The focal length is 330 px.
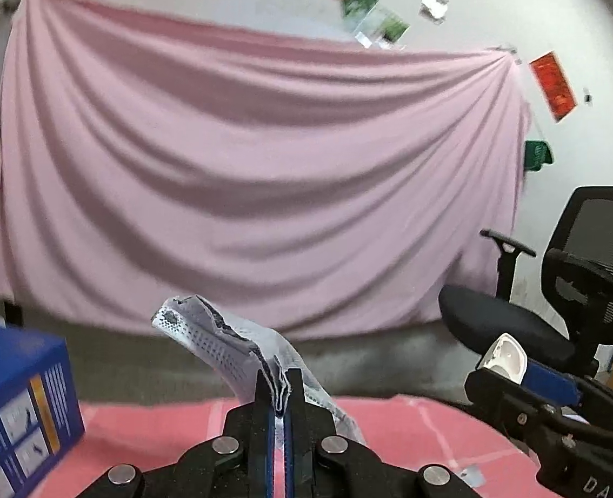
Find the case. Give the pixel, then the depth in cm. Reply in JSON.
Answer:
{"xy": [506, 355], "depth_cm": 16.1}

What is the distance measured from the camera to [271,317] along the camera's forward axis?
967 mm

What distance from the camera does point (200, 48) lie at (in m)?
0.808

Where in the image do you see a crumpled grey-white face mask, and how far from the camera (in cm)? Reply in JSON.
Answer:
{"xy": [219, 347], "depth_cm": 11.7}

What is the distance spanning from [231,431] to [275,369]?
0.032 metres

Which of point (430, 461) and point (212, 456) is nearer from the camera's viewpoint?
point (212, 456)

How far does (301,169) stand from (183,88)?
0.419m

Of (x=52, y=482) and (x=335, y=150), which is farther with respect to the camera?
(x=335, y=150)

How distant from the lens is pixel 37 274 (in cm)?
72.6

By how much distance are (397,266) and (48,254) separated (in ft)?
3.527

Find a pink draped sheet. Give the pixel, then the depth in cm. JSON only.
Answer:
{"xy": [251, 174], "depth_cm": 89.5}

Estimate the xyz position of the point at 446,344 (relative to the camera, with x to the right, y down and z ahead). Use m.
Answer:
(0.570, 0.366, 1.215)

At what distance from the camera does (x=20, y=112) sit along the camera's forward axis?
2.100 feet

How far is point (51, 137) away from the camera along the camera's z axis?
70.4 cm

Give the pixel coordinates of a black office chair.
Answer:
[570,282]

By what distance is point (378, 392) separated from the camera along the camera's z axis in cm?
119.7

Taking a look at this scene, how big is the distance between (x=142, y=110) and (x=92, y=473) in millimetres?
905

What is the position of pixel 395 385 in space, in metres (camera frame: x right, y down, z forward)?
(0.367, 0.535, 1.217)

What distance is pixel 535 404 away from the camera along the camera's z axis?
11.1 centimetres

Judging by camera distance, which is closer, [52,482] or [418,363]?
[52,482]

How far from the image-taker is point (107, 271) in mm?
817
